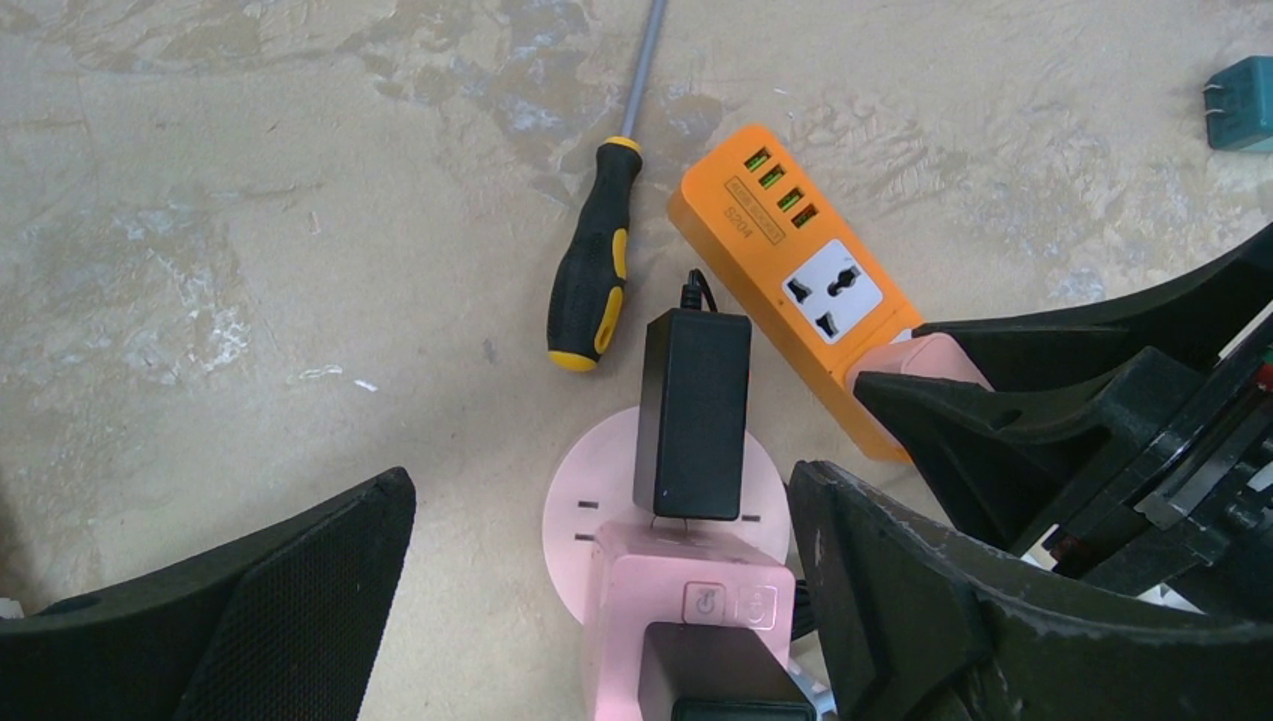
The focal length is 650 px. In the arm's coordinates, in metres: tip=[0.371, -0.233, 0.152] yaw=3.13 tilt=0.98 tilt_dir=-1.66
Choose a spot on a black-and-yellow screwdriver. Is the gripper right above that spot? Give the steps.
Black-and-yellow screwdriver: pixel (589, 278)
Going straight down, the gripper lands at: (590, 465)
Error right in the image ≈ -0.002 m
Error up in the image ≈ 0.073 m
Image right, in the arm's axes = (cos(yaw), sin(yaw)) = (cos(3.13), sin(3.13)) = (-1.000, 0.012)
Image up, in the arm's axes = (-sin(yaw), cos(yaw)) = (-0.012, -1.000)
Move = error right · image right + error up · image up = -0.002 · (-1.000, 0.012) + 0.073 · (-0.012, -1.000) = (0.001, -0.073) m
Goal = tip + move = (0.371, -0.233) + (0.001, -0.073) = (0.372, -0.306) m
Length of the move = √(0.001² + (-0.073)²) = 0.073 m
Lined up (within 0.02 m)? 0.073 ≥ 0.02, so no
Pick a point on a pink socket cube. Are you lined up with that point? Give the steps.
Pink socket cube: pixel (695, 603)
Going straight down, the gripper lands at: (590, 465)
Error right in the image ≈ 0.030 m
Error up in the image ≈ -0.041 m
Image right, in the arm's axes = (cos(yaw), sin(yaw)) = (cos(3.13), sin(3.13)) = (-1.000, 0.012)
Image up, in the arm's axes = (-sin(yaw), cos(yaw)) = (-0.012, -1.000)
Move = error right · image right + error up · image up = 0.030 · (-1.000, 0.012) + (-0.041) · (-0.012, -1.000) = (-0.030, 0.041) m
Goal = tip + move = (0.371, -0.233) + (-0.030, 0.041) = (0.341, -0.192) m
Length of the move = √((-0.030)² + 0.041²) = 0.051 m
Lined up (within 0.02 m)? 0.051 ≥ 0.02, so no
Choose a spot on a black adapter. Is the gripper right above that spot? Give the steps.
Black adapter: pixel (695, 413)
Going straight down, the gripper lands at: (590, 465)
Error right in the image ≈ 0.033 m
Error up in the image ≈ 0.017 m
Image right, in the arm's axes = (cos(yaw), sin(yaw)) = (cos(3.13), sin(3.13)) = (-1.000, 0.012)
Image up, in the arm's axes = (-sin(yaw), cos(yaw)) = (-0.012, -1.000)
Move = error right · image right + error up · image up = 0.033 · (-1.000, 0.012) + 0.017 · (-0.012, -1.000) = (-0.033, -0.017) m
Goal = tip + move = (0.371, -0.233) + (-0.033, -0.017) = (0.338, -0.250) m
Length of the move = √((-0.033)² + (-0.017)²) = 0.037 m
Lined up (within 0.02 m)? 0.037 ≥ 0.02, so no
